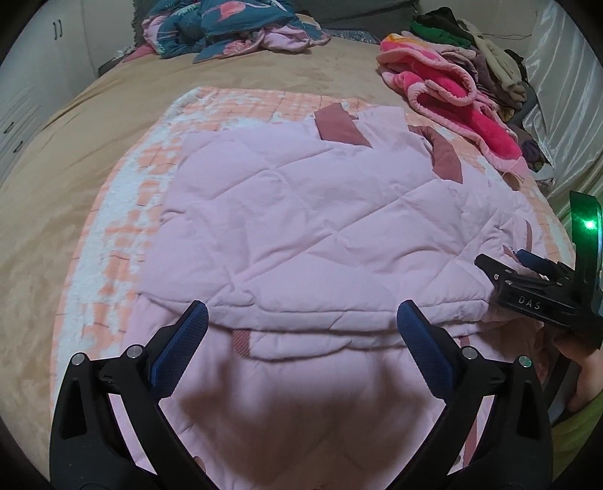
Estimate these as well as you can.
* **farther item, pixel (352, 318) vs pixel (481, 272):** pixel (481, 272)
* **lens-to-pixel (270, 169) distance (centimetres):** 17.5
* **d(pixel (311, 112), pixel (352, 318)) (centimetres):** 36.6
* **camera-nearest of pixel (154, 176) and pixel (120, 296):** pixel (120, 296)
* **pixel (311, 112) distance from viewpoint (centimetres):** 36.8
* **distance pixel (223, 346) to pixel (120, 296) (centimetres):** 12.6
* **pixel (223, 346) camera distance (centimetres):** 14.2
